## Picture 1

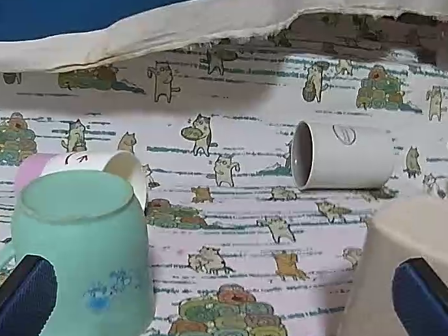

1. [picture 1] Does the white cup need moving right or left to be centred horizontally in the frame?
left
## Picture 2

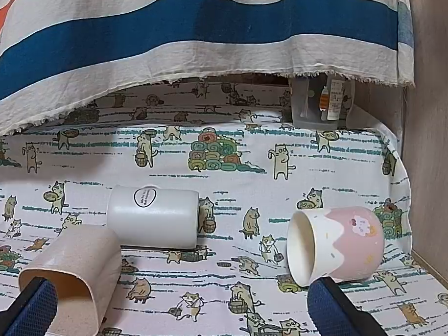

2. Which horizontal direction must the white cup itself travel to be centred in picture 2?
right
